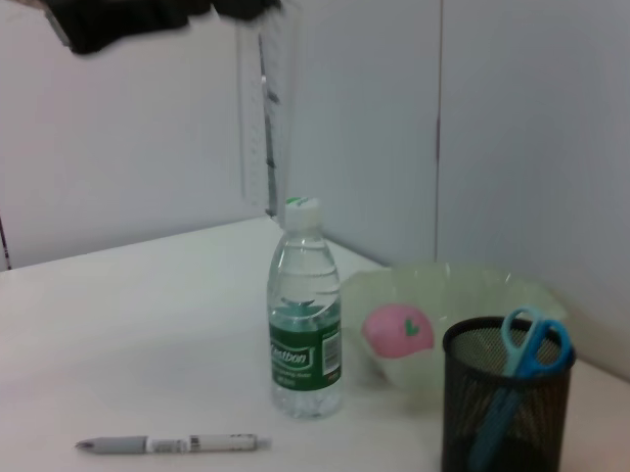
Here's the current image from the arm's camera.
Identify whichever of the spot at pixel 9,91 and the peach near 398,331 lies farther from the camera. Answer: The spot at pixel 9,91.
closer to camera: the spot at pixel 90,435 or the spot at pixel 65,159? Answer: The spot at pixel 90,435.
Now find how far the peach near 398,331 is from the spot at pixel 117,458. Roughly is fine. Answer: Roughly 25 centimeters.
Which is nearer to us in this shot, the spot at pixel 591,215 or the spot at pixel 117,458? Answer: The spot at pixel 117,458.
How far does the spot at pixel 377,343 lie from the point of view of this shot? Roughly is fine. Answer: Roughly 55 centimeters.
Where along the depth axis is the spot at pixel 618,182, counting from the camera? Roughly is fine. Answer: Roughly 52 centimeters.
dist the spot at pixel 65,159 to the spot at pixel 9,91? Roughly is fine. Answer: Roughly 11 centimeters.
